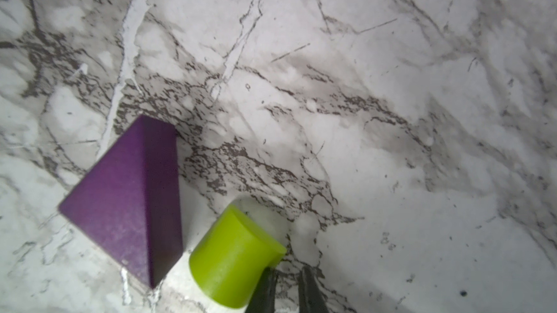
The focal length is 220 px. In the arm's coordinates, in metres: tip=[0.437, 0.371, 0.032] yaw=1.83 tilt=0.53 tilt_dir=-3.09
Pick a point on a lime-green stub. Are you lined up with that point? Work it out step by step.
Lime-green stub: pixel (234, 259)
Spot straight below the gripper: (287, 271)
Gap right in the picture ≈ -0.024 m
Gap up in the picture ≈ 0.012 m
Picture right, in the arm's axes = (cos(yaw), sin(yaw)) = (cos(1.83), sin(1.83)) = (-0.256, 0.967)
Picture up, in the arm's axes = (-sin(yaw), cos(yaw)) = (-0.967, -0.256)
Move = gap right · picture right + gap up · picture up = -0.024 · (-0.256, 0.967) + 0.012 · (-0.967, -0.256) = (-0.005, -0.026) m
Target = tip + move = (0.437, 0.371) + (-0.005, -0.026) = (0.432, 0.345) m
Length of the move = √((-0.005)² + (-0.026)²) = 0.026 m
Lined up (within 0.02 m)? 0.026 ≥ 0.02, so no
